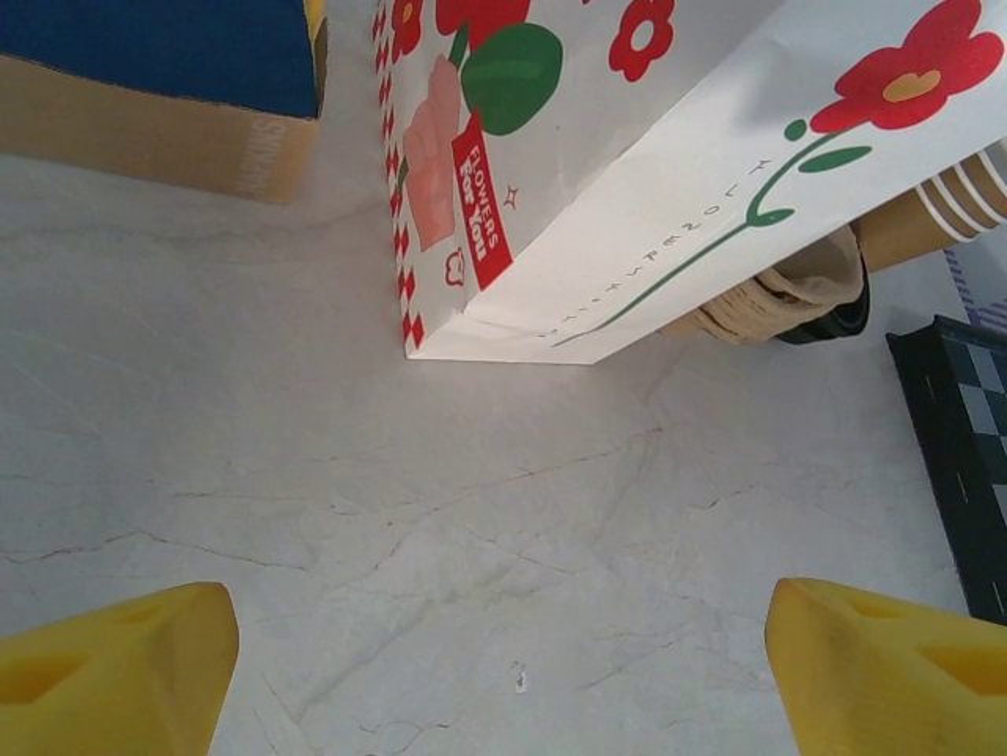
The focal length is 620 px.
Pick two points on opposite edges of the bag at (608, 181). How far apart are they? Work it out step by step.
Real span ~ 21.9 cm
Edges: (389, 181), (919, 181)
Apparent span = 919 - 389 = 530 px
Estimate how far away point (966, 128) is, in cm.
17.3
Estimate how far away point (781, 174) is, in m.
0.182
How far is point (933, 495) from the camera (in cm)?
48.5
